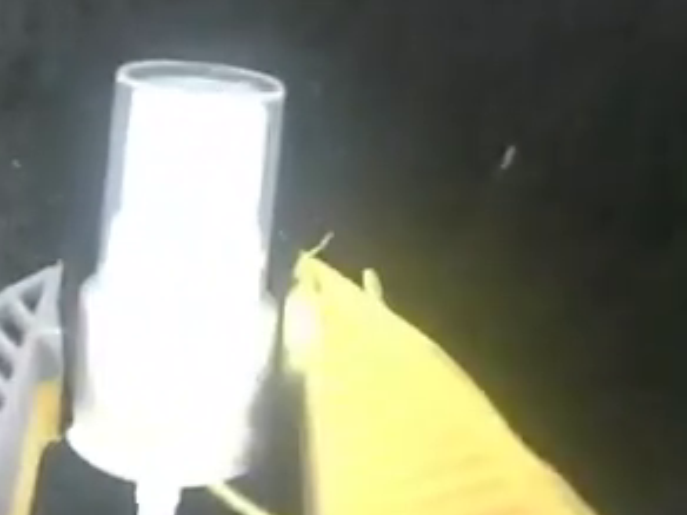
Operator: between the surface at (476, 67) and the surface at (459, 431) which is further from camera
Robot: surface at (476, 67)
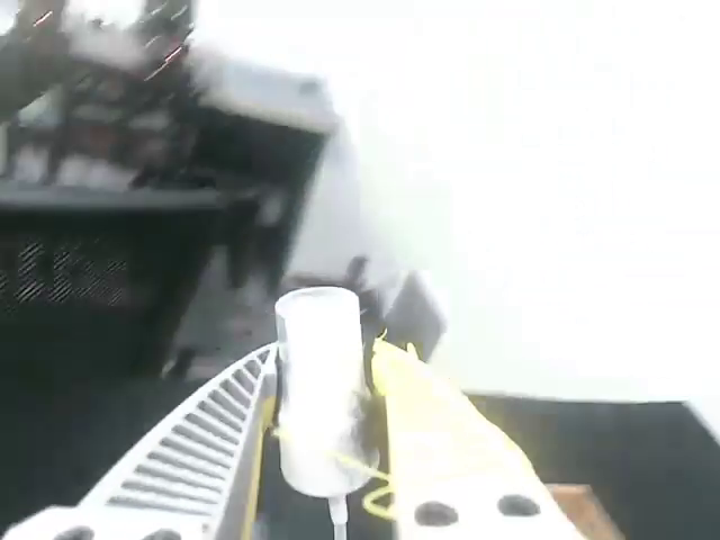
Operator: between the surface at (213, 479) and the surface at (552, 444) which is further from camera
Robot: surface at (552, 444)
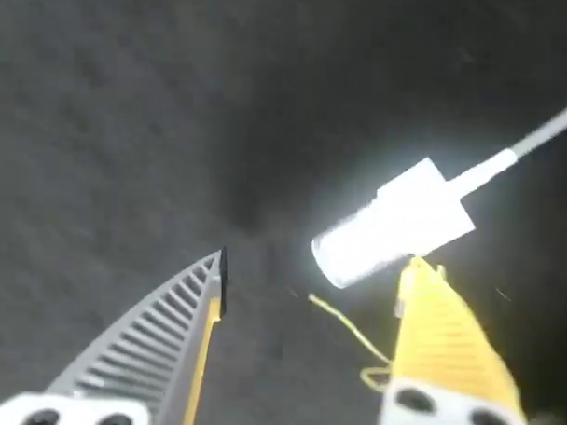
Operator: between the surface at (96, 41) and the surface at (34, 413) which is further from camera
Robot: surface at (96, 41)
